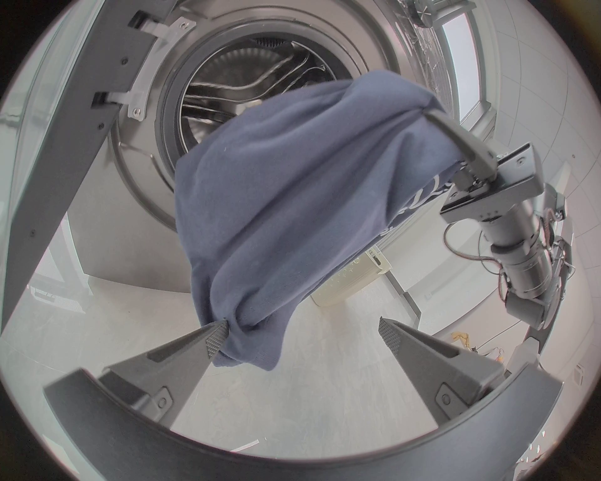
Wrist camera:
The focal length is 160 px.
Any idea how far the spot at (383, 178) is from the spot at (401, 294)? In mm, please. No need to be exact. Spell it out.
Answer: two thousand seven hundred thirty-seven millimetres
Of the two, the spot at (354, 172) and the spot at (425, 283), which one is farther back?
Answer: the spot at (425, 283)
Identify whichever of the spot at (383, 178) and the spot at (401, 294) lies farther from the camera.
Answer: the spot at (401, 294)
What's the straight distance from the spot at (395, 207) over to the spot at (425, 283)? In mm, please. No need to be exact. Spell it out.
Answer: two thousand seven hundred thirty-eight millimetres
Give the 3D distance separating the spot at (347, 355) and the spot at (410, 297). In mm, please. No need to be exact. Spell it out.
Answer: two thousand one hundred fifty-five millimetres
the spot at (395, 207) or the spot at (410, 297) nearer to camera
Answer: the spot at (395, 207)
Camera distance of the spot at (347, 355)? In mm, please. No need to be exact. Spell it out.
Answer: six hundred thirty-five millimetres
